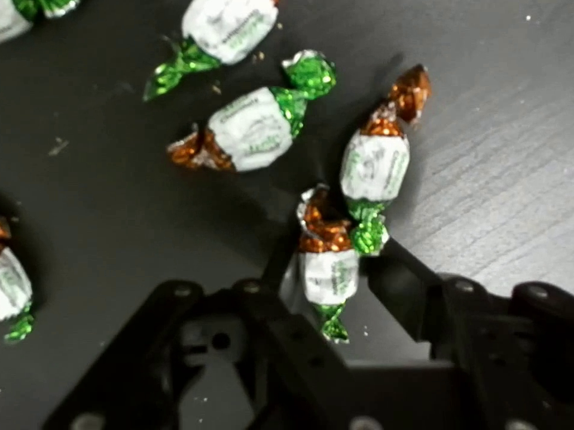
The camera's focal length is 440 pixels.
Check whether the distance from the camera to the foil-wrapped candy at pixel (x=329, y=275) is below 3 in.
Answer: no
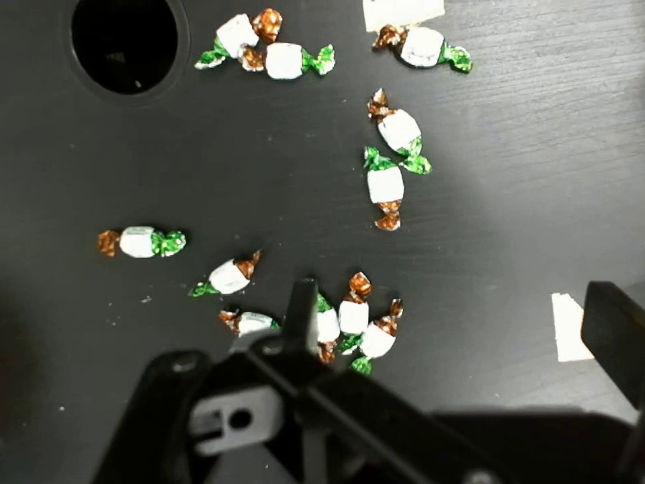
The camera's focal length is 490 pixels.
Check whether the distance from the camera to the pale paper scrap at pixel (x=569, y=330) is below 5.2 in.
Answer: no
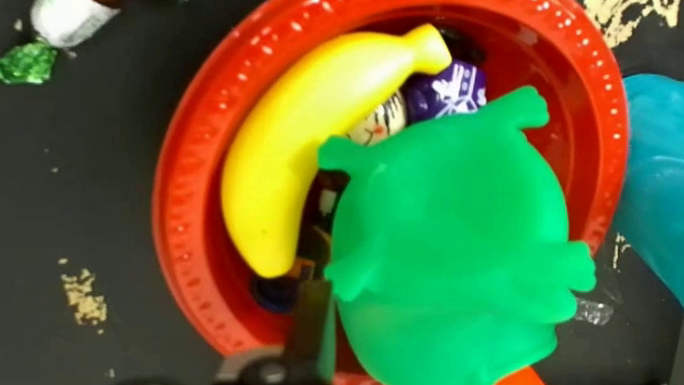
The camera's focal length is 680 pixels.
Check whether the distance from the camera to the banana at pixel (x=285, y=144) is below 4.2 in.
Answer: no
